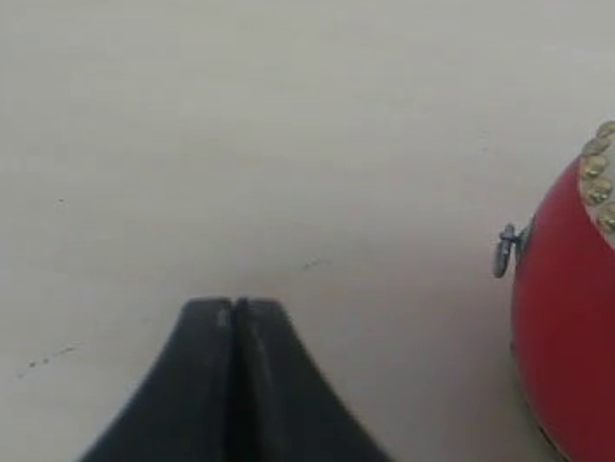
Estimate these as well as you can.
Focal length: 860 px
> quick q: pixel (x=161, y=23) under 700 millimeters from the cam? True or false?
true
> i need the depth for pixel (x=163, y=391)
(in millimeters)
Roughly 91 millimeters from the viewpoint.
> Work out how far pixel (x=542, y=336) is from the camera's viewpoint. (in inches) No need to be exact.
Its depth is about 11 inches.
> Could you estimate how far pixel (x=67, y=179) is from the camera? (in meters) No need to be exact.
Estimated at 0.40 meters.
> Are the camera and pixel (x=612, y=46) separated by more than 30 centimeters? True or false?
true
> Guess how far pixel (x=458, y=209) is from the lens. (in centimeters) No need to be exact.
Around 42 centimeters.
